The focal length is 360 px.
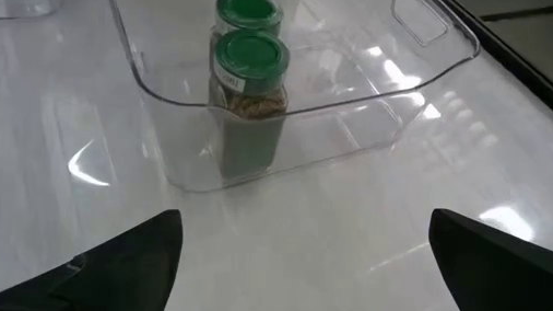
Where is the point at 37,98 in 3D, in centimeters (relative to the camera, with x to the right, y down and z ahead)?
(-20.1, -4.8, 30.3)

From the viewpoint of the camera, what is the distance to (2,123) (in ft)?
0.925

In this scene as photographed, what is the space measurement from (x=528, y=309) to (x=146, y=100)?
31.3 cm

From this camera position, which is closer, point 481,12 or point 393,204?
point 393,204

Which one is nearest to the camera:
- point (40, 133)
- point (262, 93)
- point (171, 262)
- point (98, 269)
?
point (98, 269)

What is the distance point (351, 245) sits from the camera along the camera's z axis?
0.271 meters

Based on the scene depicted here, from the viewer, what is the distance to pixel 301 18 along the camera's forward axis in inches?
17.36

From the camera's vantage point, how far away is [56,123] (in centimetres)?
29.1

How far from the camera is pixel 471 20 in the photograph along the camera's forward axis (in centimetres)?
48.6

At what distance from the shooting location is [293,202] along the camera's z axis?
0.933ft

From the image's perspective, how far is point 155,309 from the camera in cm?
8.8

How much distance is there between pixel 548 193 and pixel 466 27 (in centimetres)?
25.6

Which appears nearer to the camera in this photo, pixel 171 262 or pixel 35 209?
pixel 171 262

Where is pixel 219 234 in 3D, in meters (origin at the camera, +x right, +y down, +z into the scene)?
(-0.042, 0.058, 0.258)

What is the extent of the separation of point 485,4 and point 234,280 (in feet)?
9.408

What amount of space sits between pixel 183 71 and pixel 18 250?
0.203m

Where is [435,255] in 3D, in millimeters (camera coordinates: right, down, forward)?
(47, 30, 104)

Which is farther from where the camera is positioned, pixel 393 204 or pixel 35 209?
pixel 393 204

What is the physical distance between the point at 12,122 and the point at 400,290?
32.7cm

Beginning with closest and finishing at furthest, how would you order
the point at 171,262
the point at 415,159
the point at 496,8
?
1. the point at 171,262
2. the point at 415,159
3. the point at 496,8

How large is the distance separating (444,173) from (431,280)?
0.361 feet

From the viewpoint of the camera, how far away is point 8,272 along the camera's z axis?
0.219 m

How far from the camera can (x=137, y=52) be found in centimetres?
35.6
